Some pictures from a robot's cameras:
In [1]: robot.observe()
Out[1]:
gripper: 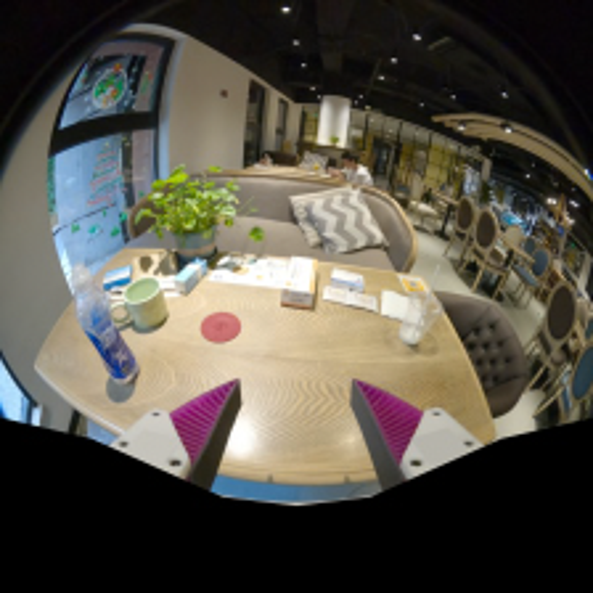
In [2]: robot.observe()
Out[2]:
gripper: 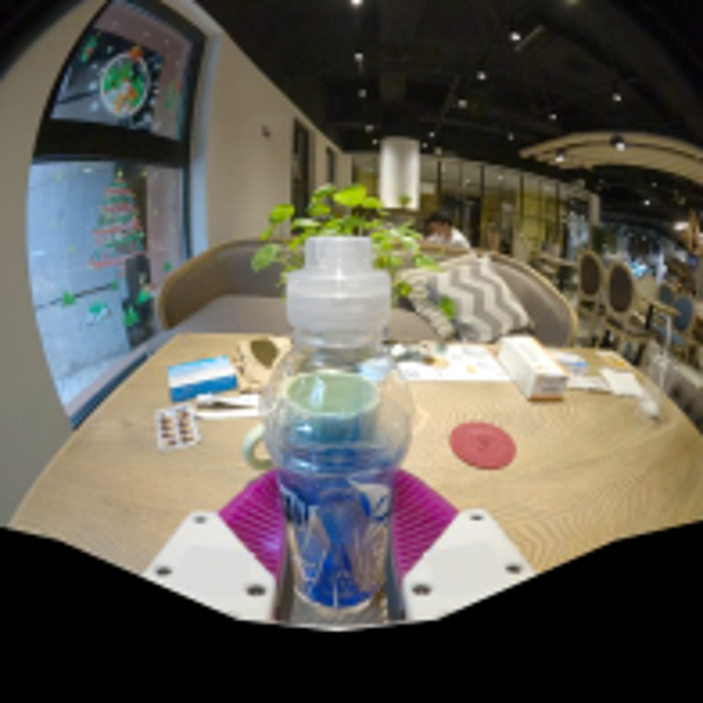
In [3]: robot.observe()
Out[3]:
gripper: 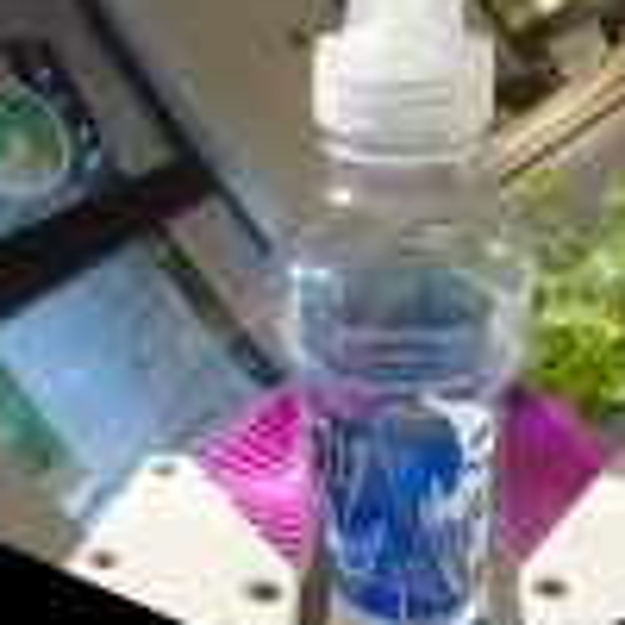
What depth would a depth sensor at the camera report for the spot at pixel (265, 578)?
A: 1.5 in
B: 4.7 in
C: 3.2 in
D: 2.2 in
C: 3.2 in
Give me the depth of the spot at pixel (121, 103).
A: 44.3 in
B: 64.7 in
B: 64.7 in
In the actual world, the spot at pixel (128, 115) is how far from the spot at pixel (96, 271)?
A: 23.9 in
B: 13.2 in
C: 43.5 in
A: 23.9 in
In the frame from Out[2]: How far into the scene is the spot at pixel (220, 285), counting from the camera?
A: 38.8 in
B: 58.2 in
B: 58.2 in
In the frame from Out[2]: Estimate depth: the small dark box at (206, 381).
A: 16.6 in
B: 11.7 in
A: 16.6 in
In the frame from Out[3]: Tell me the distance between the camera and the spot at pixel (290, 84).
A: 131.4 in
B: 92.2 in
B: 92.2 in
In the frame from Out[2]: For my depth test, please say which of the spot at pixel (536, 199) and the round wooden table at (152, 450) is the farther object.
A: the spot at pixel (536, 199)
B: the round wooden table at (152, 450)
A: the spot at pixel (536, 199)
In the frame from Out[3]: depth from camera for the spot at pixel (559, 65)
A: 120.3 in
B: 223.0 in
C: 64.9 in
A: 120.3 in
